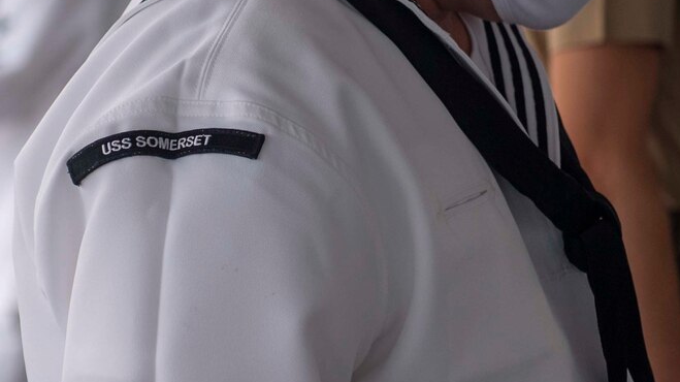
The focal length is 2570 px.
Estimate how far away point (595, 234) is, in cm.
182.1
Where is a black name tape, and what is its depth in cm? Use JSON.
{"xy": [164, 146], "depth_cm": 160.3}
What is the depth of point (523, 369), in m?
1.718
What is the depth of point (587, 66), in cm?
255.2
